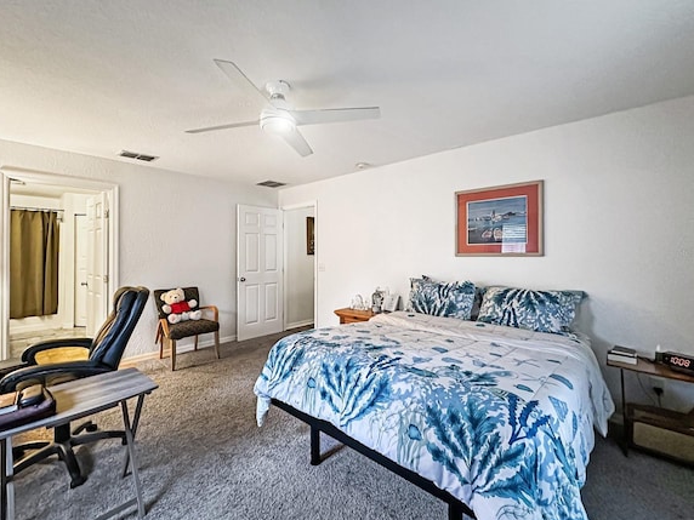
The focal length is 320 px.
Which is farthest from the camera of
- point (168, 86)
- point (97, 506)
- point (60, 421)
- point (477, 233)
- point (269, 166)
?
point (269, 166)

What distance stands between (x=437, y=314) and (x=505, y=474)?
2002mm

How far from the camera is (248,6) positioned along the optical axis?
144cm

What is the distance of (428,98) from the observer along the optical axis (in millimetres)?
2365

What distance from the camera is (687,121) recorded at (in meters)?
2.44

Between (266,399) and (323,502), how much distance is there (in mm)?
725

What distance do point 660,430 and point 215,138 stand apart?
4118 mm

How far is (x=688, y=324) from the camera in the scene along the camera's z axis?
2454 millimetres

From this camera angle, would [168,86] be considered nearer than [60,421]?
No

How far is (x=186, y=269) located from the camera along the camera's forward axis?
4.45 m

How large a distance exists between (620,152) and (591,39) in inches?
52.8

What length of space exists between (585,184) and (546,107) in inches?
30.9

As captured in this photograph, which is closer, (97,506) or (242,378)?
(97,506)

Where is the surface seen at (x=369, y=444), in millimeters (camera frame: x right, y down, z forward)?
(106, 921, 1647)

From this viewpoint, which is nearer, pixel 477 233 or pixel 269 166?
pixel 477 233

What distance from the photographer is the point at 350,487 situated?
1908 mm

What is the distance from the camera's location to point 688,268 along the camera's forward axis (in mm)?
2449

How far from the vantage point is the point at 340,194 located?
186 inches

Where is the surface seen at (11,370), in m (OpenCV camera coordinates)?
(-2.48, 0.81, 2.30)

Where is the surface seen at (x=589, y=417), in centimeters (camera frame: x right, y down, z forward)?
(132, 86, 185)

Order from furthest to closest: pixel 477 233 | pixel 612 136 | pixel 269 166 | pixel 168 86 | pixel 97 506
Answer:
pixel 269 166, pixel 477 233, pixel 612 136, pixel 168 86, pixel 97 506

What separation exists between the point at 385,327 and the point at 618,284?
1.91 meters

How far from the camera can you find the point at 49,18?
1471 mm
